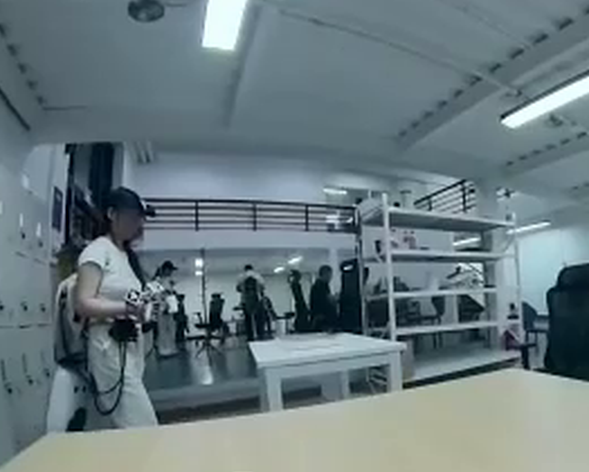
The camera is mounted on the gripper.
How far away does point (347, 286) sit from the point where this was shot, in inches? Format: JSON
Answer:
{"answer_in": 154.2}
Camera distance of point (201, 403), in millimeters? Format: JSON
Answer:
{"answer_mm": 2728}
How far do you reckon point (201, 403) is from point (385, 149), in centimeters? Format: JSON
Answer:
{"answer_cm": 325.4}
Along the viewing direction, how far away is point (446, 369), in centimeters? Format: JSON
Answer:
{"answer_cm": 300.6}
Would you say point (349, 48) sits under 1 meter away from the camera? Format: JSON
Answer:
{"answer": false}
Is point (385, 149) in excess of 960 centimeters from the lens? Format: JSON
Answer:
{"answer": false}
